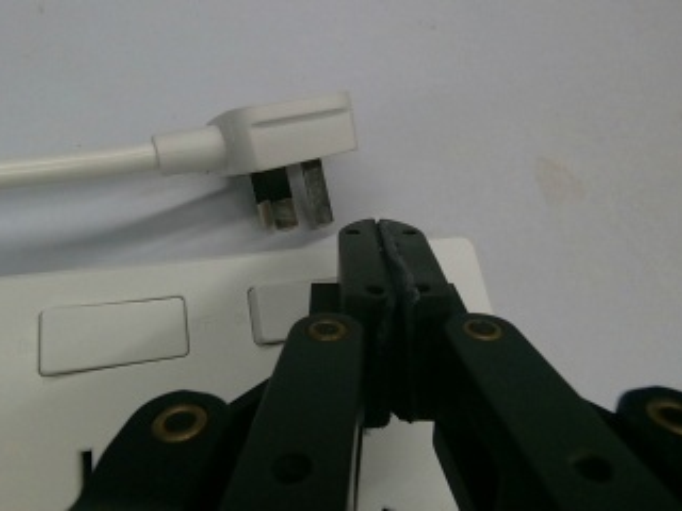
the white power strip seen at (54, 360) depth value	9.6 cm.
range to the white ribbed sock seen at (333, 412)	White ribbed sock not visible.
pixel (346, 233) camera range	10.1 cm.
